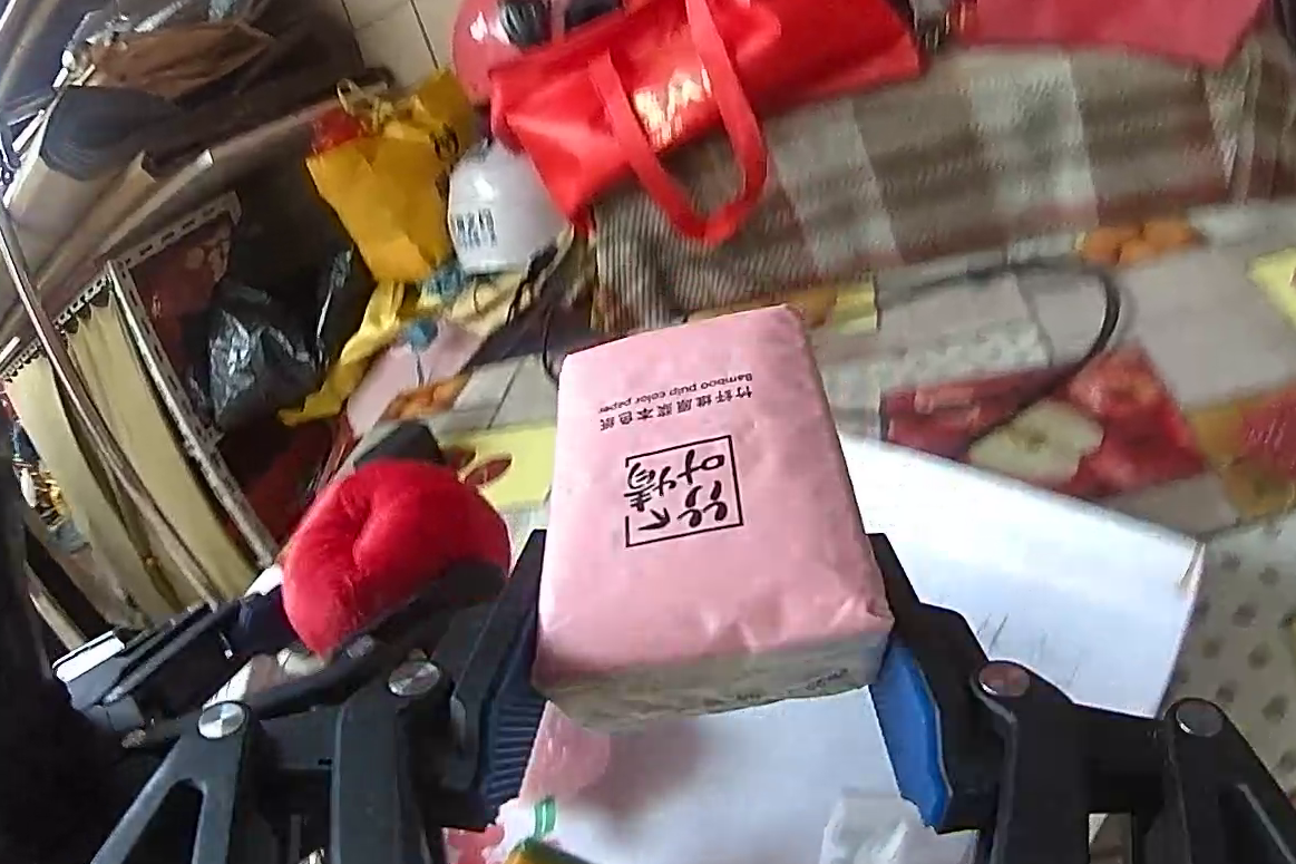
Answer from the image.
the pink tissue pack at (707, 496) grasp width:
4.3 cm.
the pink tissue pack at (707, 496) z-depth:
9.3 cm.
